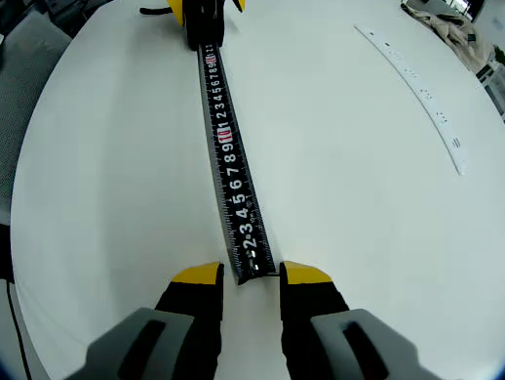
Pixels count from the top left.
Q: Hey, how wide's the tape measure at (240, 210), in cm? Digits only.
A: 2.6
